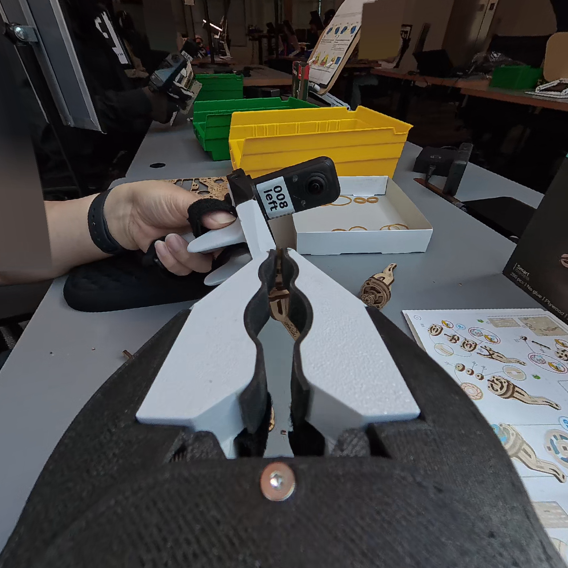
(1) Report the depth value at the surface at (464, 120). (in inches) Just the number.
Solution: 89
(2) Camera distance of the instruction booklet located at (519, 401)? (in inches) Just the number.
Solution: 8
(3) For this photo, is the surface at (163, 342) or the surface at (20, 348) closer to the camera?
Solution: surface at (163, 342)
